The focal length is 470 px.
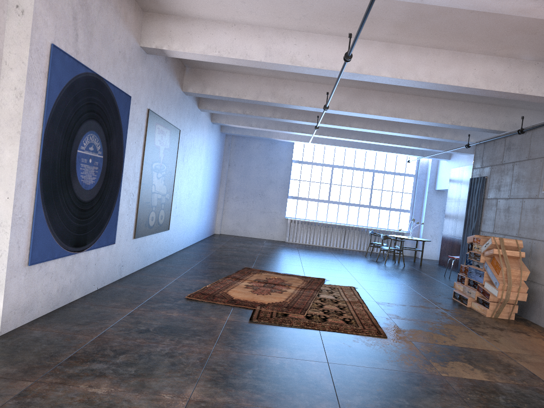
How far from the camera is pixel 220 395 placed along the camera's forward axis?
348 centimetres

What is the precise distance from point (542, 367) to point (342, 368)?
242 cm

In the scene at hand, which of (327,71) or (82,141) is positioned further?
(327,71)

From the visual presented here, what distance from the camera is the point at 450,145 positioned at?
13.6 metres

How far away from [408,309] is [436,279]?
4501mm

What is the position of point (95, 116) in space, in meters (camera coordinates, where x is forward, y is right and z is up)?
(5.59, -2.33, 1.16)

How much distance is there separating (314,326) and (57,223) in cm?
312

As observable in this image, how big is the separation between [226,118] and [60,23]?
9.00 m

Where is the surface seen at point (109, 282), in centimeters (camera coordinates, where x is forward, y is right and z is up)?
(677, -262, -99)

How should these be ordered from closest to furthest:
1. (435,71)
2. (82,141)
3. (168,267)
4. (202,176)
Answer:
(82,141) < (435,71) < (168,267) < (202,176)

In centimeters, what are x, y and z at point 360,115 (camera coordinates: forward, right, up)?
(998, 145, 209)

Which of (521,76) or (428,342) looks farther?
(521,76)

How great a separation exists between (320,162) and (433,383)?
44.1 ft

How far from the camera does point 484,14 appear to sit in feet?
18.4

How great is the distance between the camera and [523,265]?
7.64 m

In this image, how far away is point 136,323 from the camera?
5.02 m

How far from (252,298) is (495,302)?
4009 mm

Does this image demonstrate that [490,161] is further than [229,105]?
No

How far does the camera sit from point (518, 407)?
155 inches

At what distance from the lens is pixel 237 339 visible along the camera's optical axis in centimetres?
487

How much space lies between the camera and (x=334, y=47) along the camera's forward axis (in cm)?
690

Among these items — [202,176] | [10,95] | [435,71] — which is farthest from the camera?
[202,176]

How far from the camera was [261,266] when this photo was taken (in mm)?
10181
